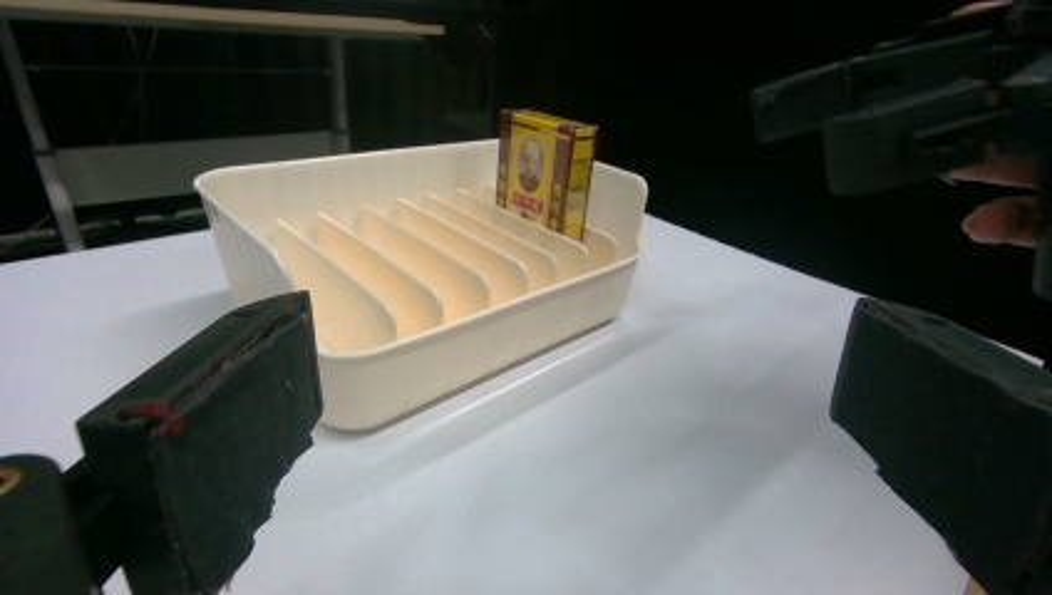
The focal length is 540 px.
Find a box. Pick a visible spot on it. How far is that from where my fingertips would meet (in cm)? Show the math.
Where the fingertips would meet: pixel (574, 307), depth ≈ 11.2 cm
Box: pixel (547, 142), depth ≈ 31.6 cm
Ahead = object depth − fingertip depth = 31.6 − 11.2 = 20.4 cm
Right of the fingertips ≈ 0.2 cm
Down from the fingertips ≈ -9.3 cm
Straight-line distance = √(ahead² + right² + down²) = √(20.4² + 0.2² + (-9.3)²) = 22.4 cm
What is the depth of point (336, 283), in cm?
26.2
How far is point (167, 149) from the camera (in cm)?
150.9
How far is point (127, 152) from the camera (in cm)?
144.9
